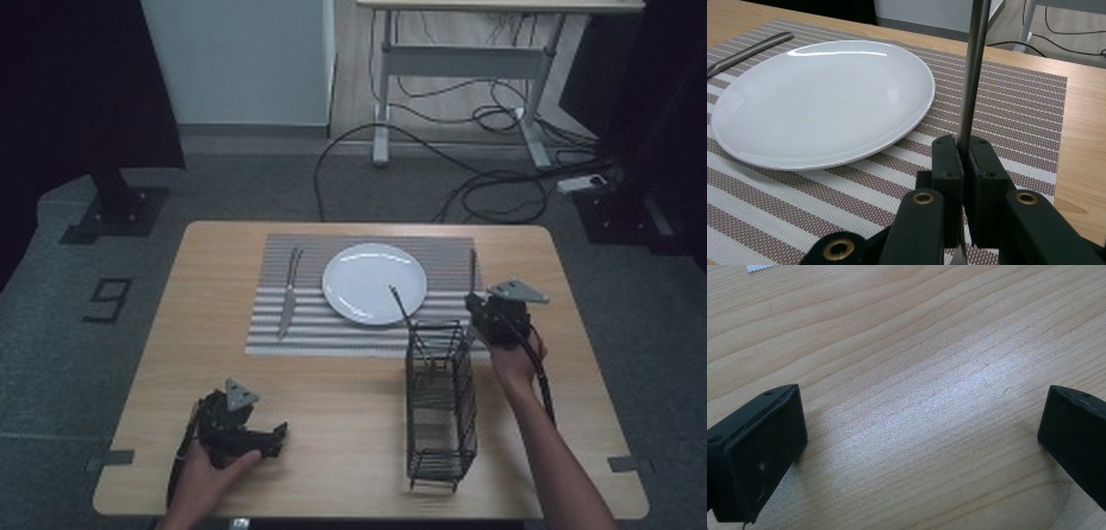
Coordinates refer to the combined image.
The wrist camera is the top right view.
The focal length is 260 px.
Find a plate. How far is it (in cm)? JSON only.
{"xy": [824, 99], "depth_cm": 26.3}
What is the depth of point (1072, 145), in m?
0.22
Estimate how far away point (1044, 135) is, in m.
0.23
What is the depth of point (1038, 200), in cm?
7.0
